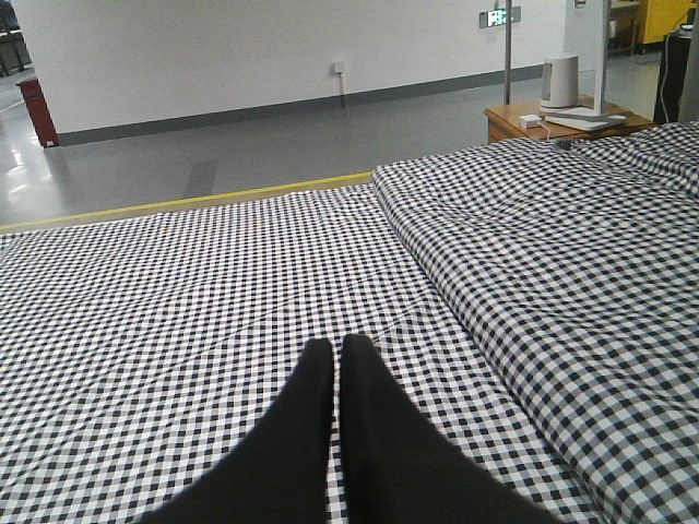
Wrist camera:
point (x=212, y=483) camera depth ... 6.8 cm
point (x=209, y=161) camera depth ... 375.6 cm
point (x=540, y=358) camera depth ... 68.1 cm
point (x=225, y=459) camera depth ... 7.2 cm
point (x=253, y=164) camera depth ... 357.9 cm
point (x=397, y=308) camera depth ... 94.4 cm
